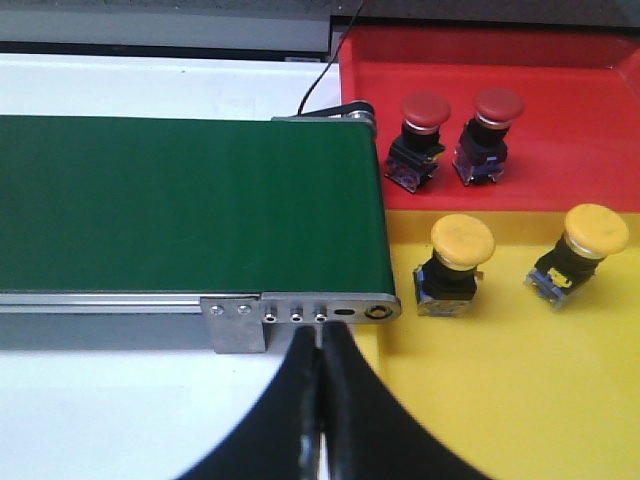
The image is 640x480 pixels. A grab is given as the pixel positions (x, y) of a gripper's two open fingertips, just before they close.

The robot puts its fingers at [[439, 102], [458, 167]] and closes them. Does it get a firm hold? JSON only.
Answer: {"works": false, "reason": "slips"}

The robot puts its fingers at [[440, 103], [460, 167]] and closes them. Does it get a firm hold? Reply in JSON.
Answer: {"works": false, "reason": "slips"}

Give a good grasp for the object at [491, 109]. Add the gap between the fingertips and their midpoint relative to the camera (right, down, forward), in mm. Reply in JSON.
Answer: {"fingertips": [[452, 122], [526, 142]], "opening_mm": 59, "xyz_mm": [133, -79, 396]}

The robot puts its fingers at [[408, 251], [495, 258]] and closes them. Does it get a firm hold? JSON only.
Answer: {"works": true}

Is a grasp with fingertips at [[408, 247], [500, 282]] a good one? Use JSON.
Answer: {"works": true}

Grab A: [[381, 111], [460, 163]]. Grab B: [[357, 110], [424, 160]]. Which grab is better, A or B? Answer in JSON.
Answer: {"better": "A", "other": "blocked"}

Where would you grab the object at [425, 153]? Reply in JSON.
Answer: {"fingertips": [[382, 129], [457, 143]]}

